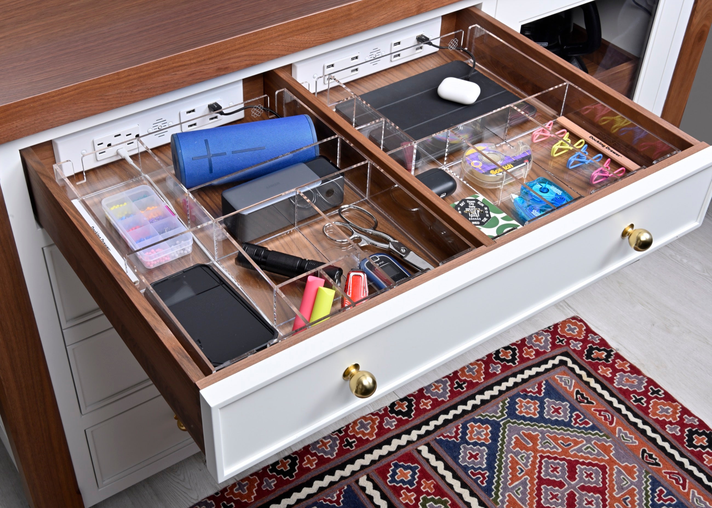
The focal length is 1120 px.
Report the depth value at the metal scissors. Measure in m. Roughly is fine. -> 1.3m
